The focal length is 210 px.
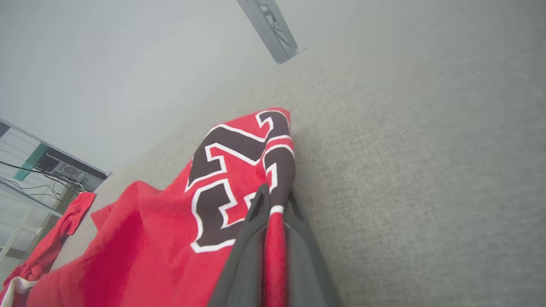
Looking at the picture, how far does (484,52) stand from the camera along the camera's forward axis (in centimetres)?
11.9

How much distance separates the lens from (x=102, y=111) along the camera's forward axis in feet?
2.366

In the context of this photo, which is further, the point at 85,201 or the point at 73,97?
the point at 73,97

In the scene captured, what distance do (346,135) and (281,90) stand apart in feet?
0.374

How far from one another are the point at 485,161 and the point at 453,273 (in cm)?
5.2

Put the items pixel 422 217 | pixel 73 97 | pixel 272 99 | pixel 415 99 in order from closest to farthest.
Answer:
pixel 422 217 → pixel 415 99 → pixel 272 99 → pixel 73 97

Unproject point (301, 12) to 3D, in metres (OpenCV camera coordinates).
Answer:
(0.070, -0.378, 0.495)

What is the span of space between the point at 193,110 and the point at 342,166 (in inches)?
27.19

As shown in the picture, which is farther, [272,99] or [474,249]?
[272,99]

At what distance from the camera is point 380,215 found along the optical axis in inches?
4.10

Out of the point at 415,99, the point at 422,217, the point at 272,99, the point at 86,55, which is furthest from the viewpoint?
the point at 86,55

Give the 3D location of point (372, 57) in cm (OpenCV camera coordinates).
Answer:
(8.3, -9.4, 17.3)

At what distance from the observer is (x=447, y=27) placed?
0.146m

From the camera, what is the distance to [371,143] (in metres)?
0.129

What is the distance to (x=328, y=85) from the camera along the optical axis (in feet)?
0.607

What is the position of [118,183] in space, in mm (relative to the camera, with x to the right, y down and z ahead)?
(-287, 23, 388)

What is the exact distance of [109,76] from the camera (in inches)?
24.23

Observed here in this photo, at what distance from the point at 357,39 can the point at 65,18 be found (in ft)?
2.325

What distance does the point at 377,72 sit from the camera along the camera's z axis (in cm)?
16.0

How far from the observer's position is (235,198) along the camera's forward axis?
0.121 meters

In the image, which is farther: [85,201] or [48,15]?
[48,15]

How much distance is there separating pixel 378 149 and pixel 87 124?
100.8 cm

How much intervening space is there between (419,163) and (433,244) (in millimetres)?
41
